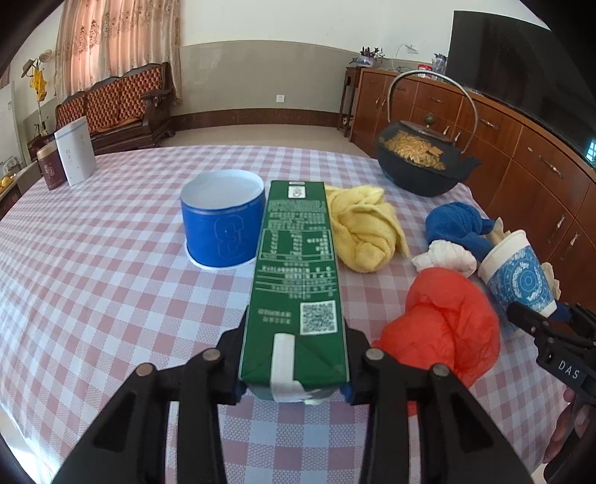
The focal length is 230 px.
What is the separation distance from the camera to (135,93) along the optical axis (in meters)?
1.41

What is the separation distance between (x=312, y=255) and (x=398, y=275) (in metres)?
0.12

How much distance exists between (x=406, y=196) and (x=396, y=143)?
7.8 centimetres

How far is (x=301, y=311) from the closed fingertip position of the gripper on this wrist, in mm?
47

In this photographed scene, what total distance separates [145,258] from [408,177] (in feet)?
1.07

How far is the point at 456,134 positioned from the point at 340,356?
1.28 metres

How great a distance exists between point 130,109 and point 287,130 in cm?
165.3

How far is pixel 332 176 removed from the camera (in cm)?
30.9

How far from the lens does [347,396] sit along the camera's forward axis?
0.07 m

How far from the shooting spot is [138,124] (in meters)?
1.28

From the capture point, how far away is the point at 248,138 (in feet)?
5.94

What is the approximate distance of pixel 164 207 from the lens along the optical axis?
0.23 metres

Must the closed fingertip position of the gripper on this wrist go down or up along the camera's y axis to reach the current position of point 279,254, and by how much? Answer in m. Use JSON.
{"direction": "up", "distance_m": 0.034}

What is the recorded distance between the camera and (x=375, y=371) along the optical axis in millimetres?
68

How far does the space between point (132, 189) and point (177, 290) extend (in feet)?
0.71

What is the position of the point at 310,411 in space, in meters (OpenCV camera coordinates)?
(0.011, 0.089, 0.106)

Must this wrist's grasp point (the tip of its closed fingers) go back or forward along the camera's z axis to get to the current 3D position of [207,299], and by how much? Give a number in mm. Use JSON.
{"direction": "forward", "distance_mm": 25}

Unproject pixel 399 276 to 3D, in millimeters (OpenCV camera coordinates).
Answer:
(94, 20, 182)

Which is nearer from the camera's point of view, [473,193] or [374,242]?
[374,242]

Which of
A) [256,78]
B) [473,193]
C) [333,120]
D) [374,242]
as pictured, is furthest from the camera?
[333,120]

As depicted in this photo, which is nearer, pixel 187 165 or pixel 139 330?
pixel 139 330

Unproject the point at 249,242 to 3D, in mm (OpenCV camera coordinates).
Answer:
(-33, -8, 175)

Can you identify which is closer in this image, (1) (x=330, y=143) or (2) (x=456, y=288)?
(2) (x=456, y=288)

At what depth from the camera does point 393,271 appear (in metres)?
0.19

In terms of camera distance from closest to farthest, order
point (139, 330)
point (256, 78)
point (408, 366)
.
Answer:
point (408, 366) < point (139, 330) < point (256, 78)

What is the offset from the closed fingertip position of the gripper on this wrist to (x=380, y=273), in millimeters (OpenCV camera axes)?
(76, -18, 53)

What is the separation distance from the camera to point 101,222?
0.688 feet
